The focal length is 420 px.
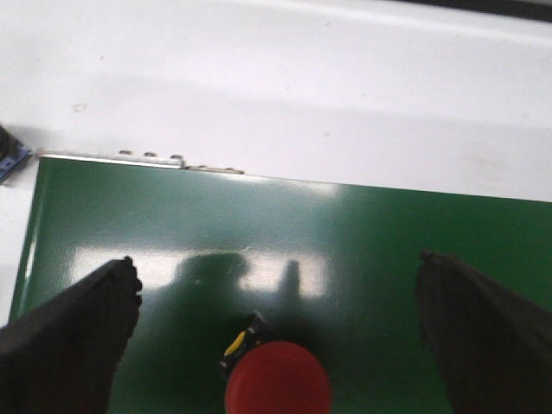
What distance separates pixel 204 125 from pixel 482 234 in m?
0.195

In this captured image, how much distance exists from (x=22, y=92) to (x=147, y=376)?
0.695 feet

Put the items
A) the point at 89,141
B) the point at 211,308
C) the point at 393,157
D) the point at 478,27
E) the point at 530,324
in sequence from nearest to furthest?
the point at 530,324
the point at 211,308
the point at 89,141
the point at 393,157
the point at 478,27

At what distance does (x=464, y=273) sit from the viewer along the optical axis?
0.304ft

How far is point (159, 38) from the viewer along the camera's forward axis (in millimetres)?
311

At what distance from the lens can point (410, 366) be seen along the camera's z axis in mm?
231

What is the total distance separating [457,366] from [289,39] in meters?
0.286

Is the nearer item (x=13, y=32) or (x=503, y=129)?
(x=13, y=32)

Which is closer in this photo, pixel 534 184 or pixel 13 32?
pixel 13 32

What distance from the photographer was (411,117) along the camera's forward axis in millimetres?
325

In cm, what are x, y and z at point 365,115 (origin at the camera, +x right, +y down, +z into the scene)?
(6.8, -7.0, 32.1)

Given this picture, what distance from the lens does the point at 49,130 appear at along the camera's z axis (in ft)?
0.953

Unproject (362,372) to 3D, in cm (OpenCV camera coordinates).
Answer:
(4.5, 8.7, 22.8)

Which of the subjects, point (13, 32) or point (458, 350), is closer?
point (458, 350)

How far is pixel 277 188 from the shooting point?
0.777 feet

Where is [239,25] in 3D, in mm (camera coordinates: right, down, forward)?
(-28, -139, 321)

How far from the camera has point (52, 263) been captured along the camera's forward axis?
0.219 metres

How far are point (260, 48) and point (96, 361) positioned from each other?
0.279m

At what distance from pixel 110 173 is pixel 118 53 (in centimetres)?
12.5

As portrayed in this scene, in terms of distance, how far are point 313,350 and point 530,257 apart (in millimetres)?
137

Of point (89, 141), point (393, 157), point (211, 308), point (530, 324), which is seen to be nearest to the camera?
point (530, 324)

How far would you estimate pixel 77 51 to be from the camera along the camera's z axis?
0.302 metres

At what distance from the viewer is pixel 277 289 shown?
0.756 ft
